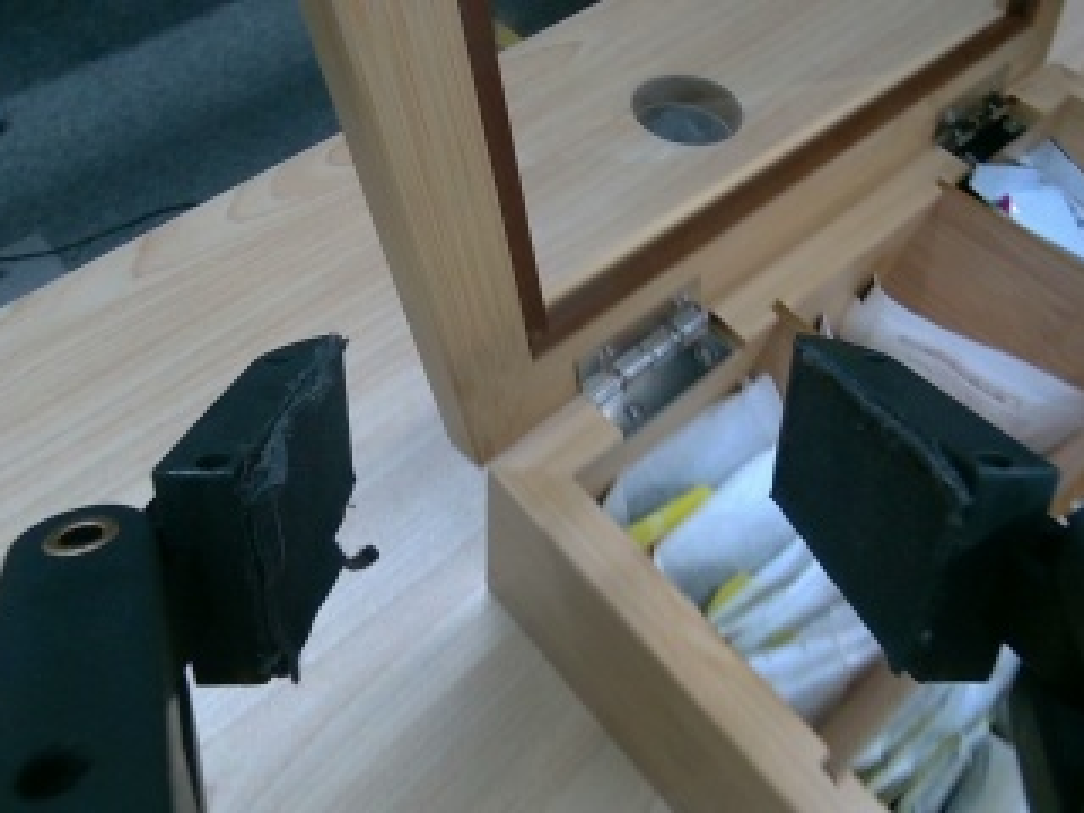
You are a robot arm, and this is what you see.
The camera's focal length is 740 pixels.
If this photo were rotated 180 degrees, which would then sit nearer the bottom edge, the hinge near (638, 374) or the lid?
Answer: the lid
With one ping from a sonar on the camera, would it pick up the echo off the lid after the one off the hinge?
Answer: yes
